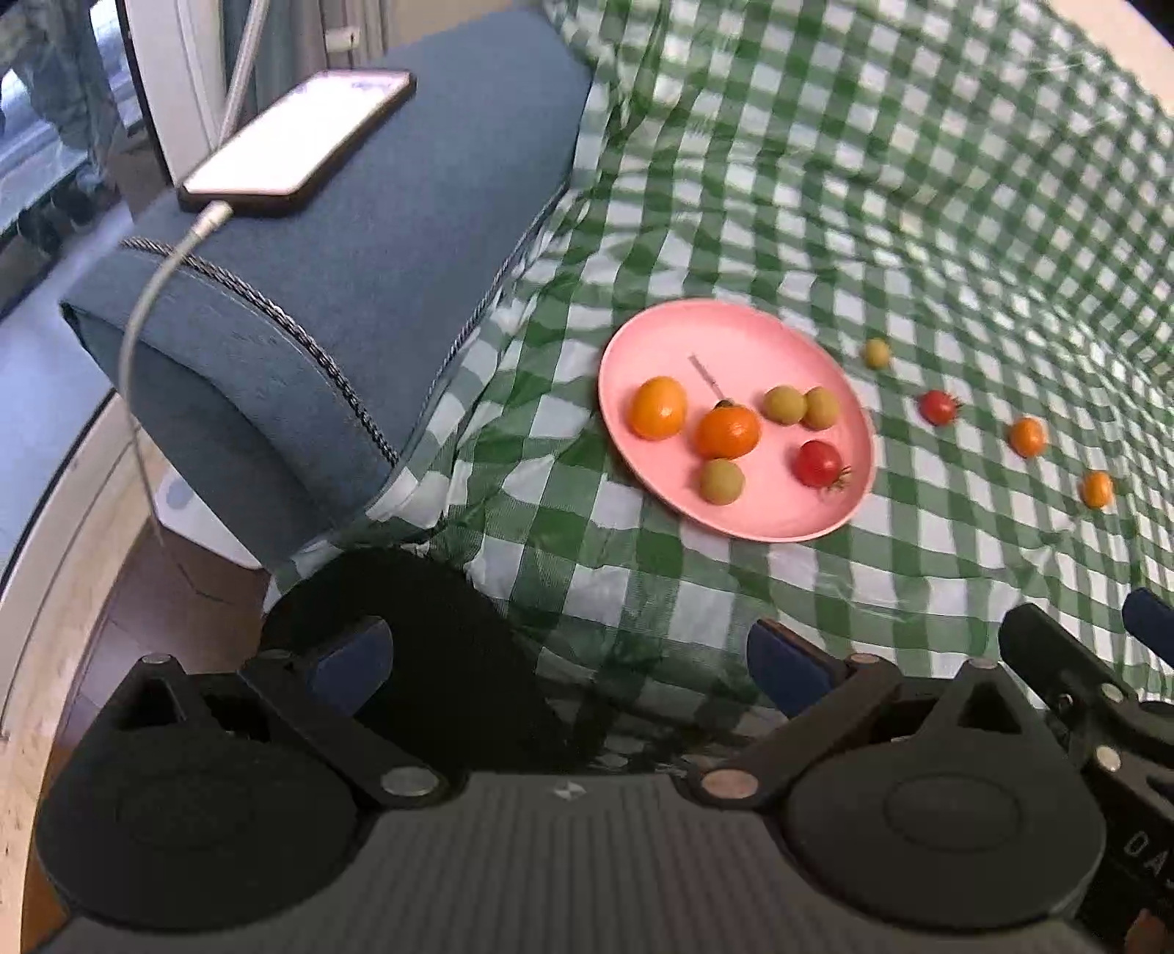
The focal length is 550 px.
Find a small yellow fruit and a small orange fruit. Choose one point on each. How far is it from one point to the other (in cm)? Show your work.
Small yellow fruit: pixel (784, 405), depth ≈ 35.9 cm
Small orange fruit: pixel (658, 405), depth ≈ 33.1 cm
Offset in the image plane ≈ 9.6 cm
Depth offset = 35.9 − 33.1 = 2.8 cm
Total distance = √(offset in the image plane² + depth offset²) = √(9.6² + 2.8²) = 10.0 cm
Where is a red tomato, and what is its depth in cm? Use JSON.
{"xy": [817, 465], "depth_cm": 33.5}
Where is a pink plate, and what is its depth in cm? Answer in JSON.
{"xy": [748, 349], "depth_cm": 39.8}
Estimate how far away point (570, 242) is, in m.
0.45
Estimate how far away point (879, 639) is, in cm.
30.0
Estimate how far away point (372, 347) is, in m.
0.23
